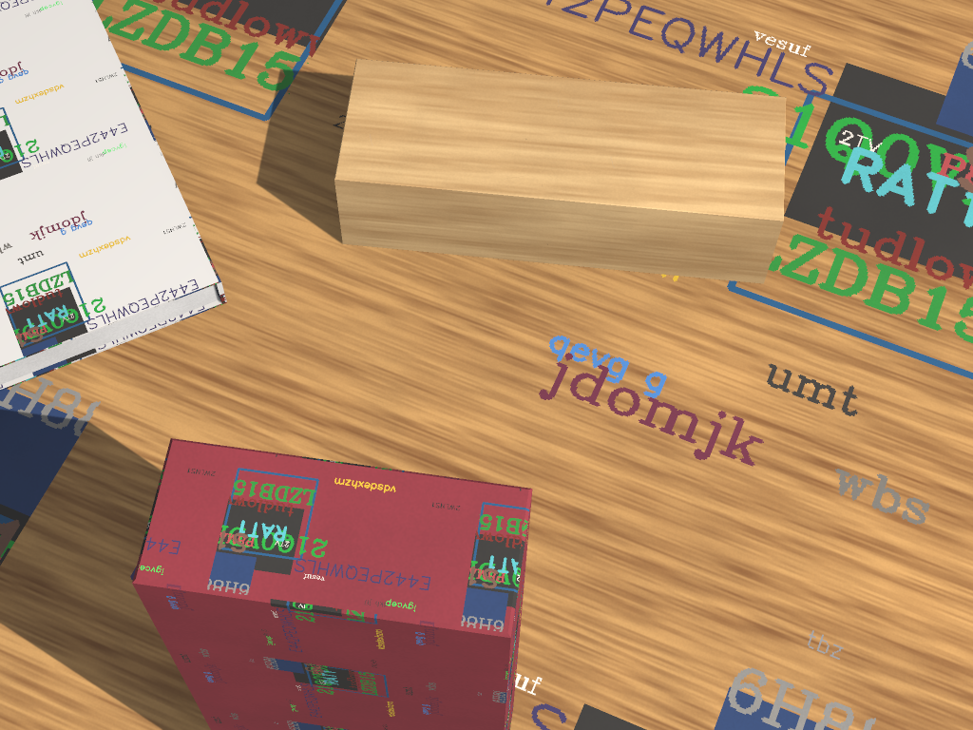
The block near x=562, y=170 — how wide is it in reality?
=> Approx. 7 centimetres.
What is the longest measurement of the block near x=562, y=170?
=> Approx. 17 centimetres.
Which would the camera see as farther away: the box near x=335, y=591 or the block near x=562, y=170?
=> The block.
